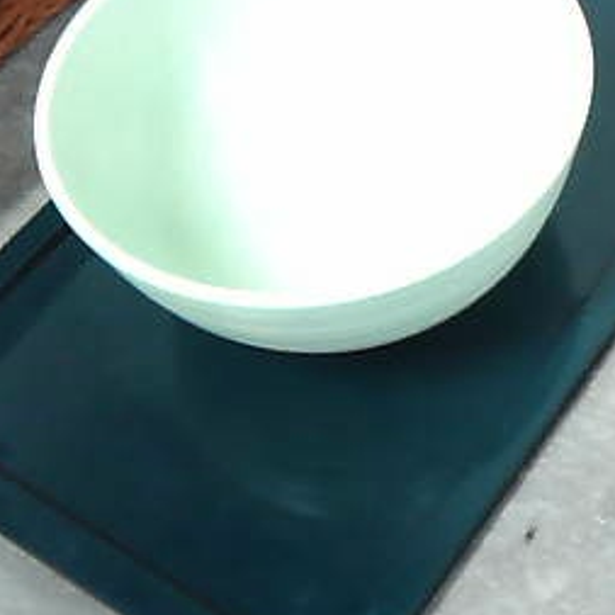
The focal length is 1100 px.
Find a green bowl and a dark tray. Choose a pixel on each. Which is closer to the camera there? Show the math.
Green bowl: at (312, 115), depth ≈ 31.6 cm
Dark tray: at (278, 492), depth ≈ 28.0 cm
Compare the depths: 28.0 < 31.6
Answer: dark tray
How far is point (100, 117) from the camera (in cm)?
27.3
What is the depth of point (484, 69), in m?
0.30
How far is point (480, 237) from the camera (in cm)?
24.0
